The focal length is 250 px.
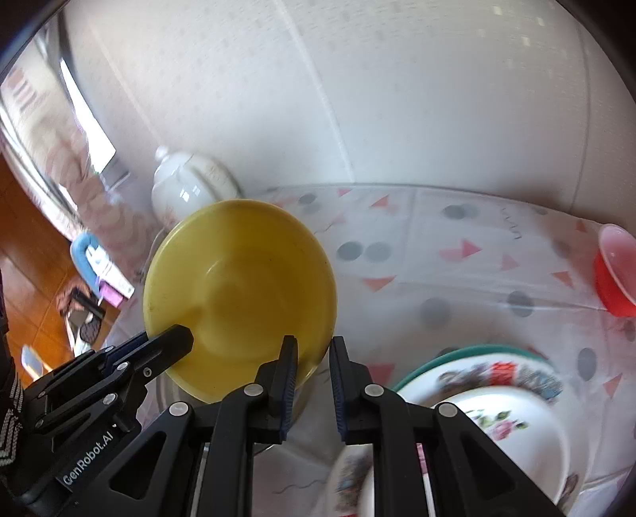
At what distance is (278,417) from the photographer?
7.0cm

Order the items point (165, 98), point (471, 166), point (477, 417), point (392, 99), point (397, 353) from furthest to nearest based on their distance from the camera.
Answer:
1. point (165, 98)
2. point (471, 166)
3. point (392, 99)
4. point (397, 353)
5. point (477, 417)

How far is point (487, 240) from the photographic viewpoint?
0.730 ft

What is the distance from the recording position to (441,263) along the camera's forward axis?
0.750ft

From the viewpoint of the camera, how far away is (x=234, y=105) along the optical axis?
1.018 ft

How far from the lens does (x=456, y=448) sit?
47mm

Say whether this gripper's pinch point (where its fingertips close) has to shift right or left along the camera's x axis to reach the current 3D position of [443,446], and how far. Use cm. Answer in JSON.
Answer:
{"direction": "right", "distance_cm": 3.6}

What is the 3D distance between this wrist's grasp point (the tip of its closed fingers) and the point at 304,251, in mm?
51

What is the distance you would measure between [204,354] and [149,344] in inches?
1.71

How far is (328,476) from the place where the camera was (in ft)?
0.470

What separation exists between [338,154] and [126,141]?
56.7cm

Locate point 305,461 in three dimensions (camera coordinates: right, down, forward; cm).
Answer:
(-0.6, 14.9, 15.7)

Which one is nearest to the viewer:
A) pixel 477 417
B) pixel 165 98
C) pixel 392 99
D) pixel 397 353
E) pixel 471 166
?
pixel 477 417

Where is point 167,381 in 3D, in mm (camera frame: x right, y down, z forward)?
(-181, 129, 245)

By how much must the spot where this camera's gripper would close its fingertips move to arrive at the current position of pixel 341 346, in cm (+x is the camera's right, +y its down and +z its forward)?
(1.2, -0.4, -1.8)

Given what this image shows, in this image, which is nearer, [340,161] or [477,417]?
[477,417]

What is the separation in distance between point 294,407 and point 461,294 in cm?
18.4

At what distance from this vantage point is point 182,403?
67 millimetres

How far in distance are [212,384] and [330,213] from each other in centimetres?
27.6

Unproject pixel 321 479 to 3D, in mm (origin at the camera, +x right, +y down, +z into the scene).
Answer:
(6, 157, 143)

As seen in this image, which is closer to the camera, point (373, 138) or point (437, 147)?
point (437, 147)

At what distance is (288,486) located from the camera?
14.5cm

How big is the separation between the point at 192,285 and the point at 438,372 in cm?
17.4

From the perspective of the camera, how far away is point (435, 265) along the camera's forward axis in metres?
0.230

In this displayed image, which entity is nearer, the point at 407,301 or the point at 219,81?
the point at 407,301

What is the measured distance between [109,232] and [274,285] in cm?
57.7

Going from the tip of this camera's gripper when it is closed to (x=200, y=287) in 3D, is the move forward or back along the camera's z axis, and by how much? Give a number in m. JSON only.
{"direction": "forward", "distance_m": 0.024}
